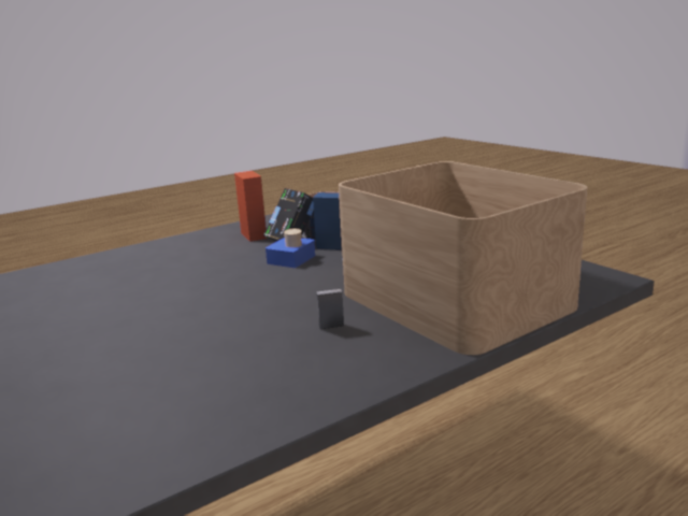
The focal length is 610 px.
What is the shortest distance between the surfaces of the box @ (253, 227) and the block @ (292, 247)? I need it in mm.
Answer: 113
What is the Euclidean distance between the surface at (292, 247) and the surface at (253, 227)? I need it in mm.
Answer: 191
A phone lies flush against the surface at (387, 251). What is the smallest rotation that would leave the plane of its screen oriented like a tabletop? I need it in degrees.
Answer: 90
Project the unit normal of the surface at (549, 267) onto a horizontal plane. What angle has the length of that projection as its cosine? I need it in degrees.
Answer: 0
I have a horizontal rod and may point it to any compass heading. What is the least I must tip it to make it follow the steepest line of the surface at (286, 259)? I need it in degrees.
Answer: 90
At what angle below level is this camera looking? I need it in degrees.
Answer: 20
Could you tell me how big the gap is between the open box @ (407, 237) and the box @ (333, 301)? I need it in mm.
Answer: 66
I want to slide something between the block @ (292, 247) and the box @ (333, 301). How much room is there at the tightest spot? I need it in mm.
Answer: 270
